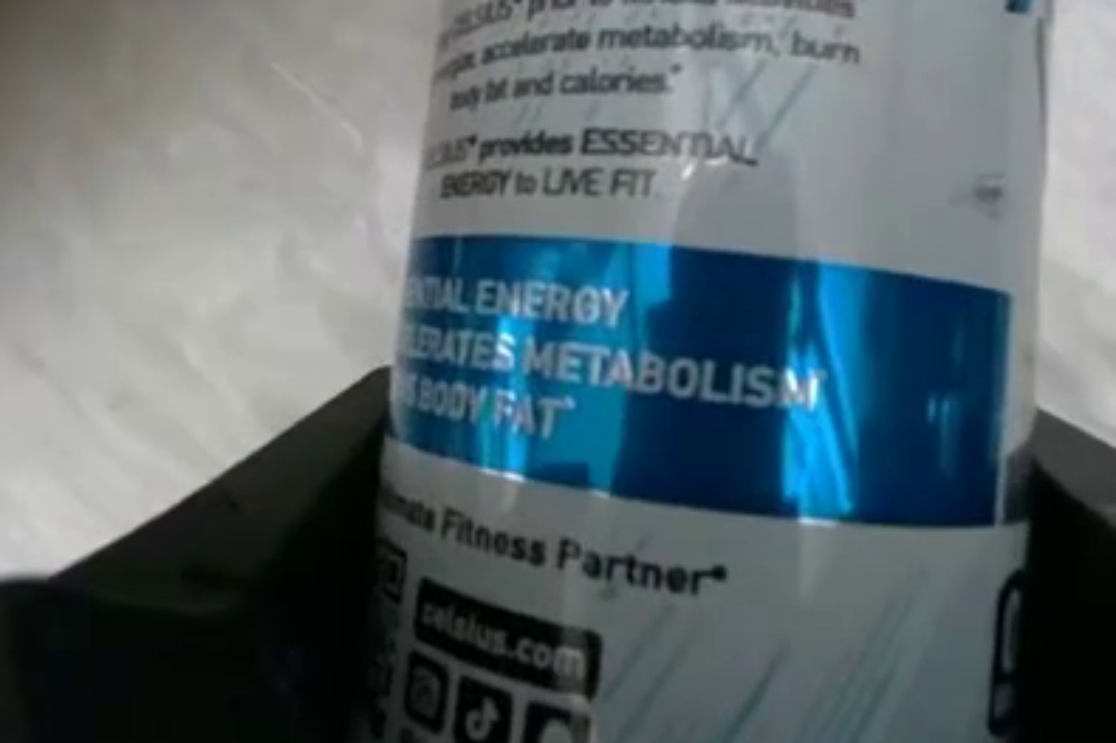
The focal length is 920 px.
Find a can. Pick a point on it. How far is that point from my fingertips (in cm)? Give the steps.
Where the fingertips would meet: pixel (671, 413), depth ≈ 10.9 cm
Can: pixel (730, 170), depth ≈ 6.4 cm
Ahead = object depth − fingertip depth = 6.4 − 10.9 = -4.5 cm
Right of the fingertips ≈ 0.0 cm
Down from the fingertips ≈ -2.5 cm
Total distance = √(ahead² + right² + down²) = √((-4.5)² + 0.0² + (-2.5)²) = 5.1 cm
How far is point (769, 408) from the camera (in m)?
0.062
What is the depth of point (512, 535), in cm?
6.5
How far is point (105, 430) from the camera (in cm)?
12.0
